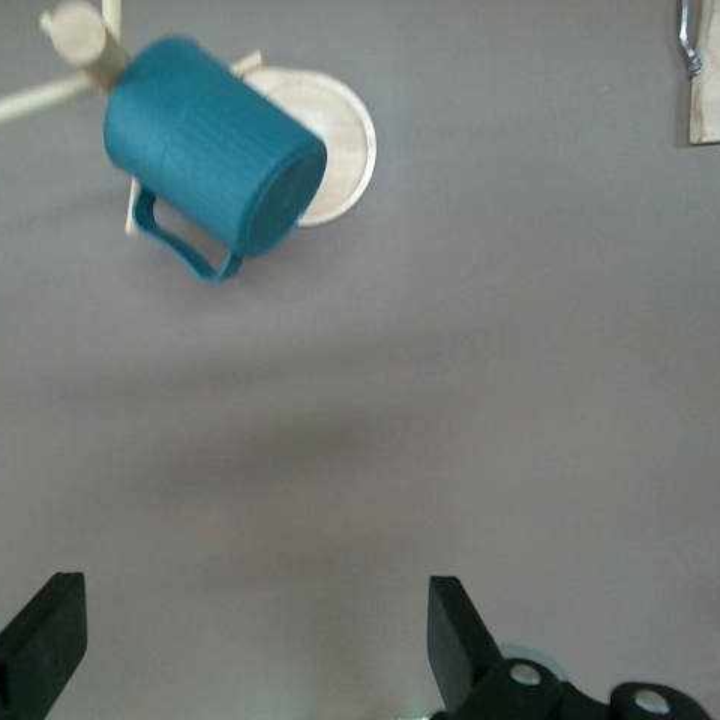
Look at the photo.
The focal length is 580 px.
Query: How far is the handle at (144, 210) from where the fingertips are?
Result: 31.5 cm
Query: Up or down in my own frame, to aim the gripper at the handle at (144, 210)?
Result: up
